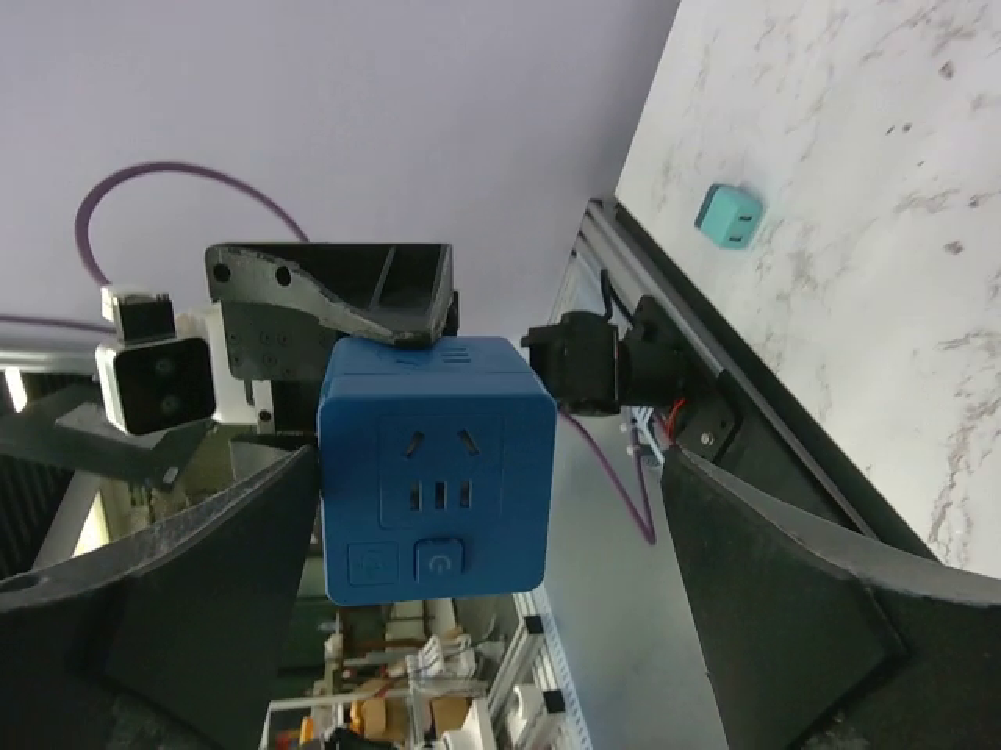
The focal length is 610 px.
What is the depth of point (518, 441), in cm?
15.3
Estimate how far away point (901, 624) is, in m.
0.06
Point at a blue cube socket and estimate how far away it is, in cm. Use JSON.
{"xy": [435, 436], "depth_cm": 15.0}
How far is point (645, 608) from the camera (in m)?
0.62
